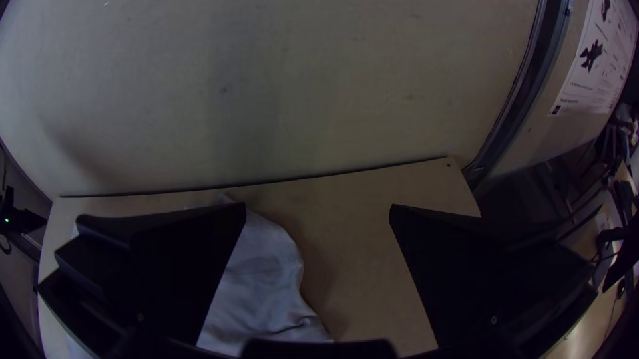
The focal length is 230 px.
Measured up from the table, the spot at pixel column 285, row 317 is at 2.2 centimeters.
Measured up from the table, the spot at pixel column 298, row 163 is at 2.6 centimeters.
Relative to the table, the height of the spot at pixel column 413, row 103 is 12.8 centimeters.
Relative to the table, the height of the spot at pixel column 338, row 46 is 22.2 centimeters.
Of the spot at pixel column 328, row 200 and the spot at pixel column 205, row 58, the spot at pixel column 205, row 58 is higher.
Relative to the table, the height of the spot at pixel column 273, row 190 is 0.0 centimeters.
